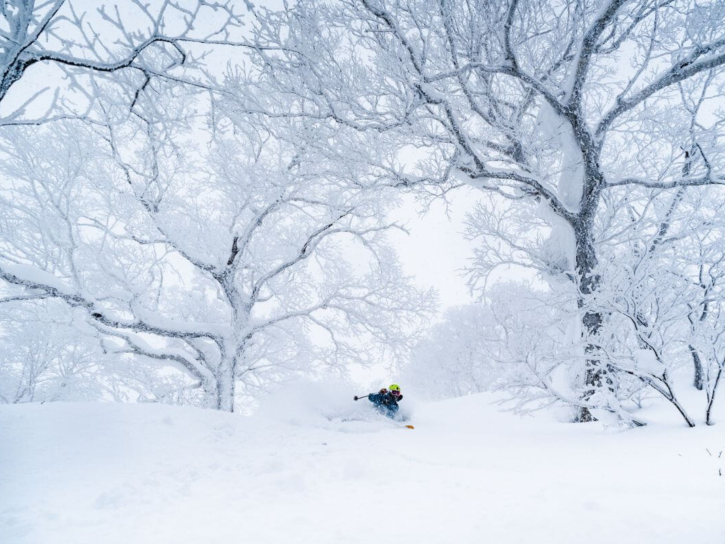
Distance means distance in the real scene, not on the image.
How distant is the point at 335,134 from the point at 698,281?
5.86 meters

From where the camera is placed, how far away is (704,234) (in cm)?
494

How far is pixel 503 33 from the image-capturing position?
4256 millimetres

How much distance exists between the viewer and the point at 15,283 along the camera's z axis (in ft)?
21.3

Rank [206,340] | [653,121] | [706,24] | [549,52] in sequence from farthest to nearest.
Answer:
[206,340]
[653,121]
[549,52]
[706,24]

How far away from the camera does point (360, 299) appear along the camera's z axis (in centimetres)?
967

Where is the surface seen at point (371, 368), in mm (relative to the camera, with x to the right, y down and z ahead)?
(262, 2855, 10185)

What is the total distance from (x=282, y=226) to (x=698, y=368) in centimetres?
1020

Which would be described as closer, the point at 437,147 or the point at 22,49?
the point at 22,49

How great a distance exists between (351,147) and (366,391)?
7114 millimetres

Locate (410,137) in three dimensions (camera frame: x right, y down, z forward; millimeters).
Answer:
(805, -2237, 5750)

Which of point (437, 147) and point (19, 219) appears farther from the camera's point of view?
point (19, 219)

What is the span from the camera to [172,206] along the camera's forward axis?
923cm

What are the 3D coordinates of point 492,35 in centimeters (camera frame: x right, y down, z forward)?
(176, -320, 465)

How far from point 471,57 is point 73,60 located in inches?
176

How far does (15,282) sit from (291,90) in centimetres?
622

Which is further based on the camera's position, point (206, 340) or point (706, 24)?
point (206, 340)

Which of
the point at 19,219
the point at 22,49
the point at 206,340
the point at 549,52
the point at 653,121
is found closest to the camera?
the point at 22,49

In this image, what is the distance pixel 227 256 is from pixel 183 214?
71.6 inches

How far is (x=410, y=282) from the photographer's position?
9.65 m

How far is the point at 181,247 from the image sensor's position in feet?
28.7

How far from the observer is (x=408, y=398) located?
845cm

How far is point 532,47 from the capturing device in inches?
210
